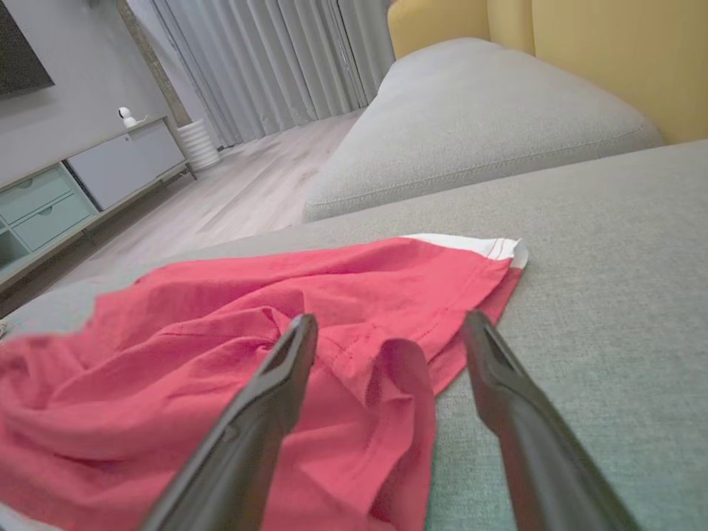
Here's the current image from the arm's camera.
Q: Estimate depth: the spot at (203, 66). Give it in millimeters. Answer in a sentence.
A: Measured from the camera, the spot at (203, 66) is 3628 mm away.
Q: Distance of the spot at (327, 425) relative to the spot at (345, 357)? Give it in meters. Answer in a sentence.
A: A straight line from the spot at (345, 357) to the spot at (327, 425) would be 0.030 m long.
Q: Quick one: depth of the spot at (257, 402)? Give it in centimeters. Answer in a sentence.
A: The distance between the lens and the spot at (257, 402) is 7.8 cm.
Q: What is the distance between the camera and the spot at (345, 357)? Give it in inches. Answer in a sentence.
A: The spot at (345, 357) lies at roughly 5.5 in from the camera.
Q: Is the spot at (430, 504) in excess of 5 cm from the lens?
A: yes
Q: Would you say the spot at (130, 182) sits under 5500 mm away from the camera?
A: yes
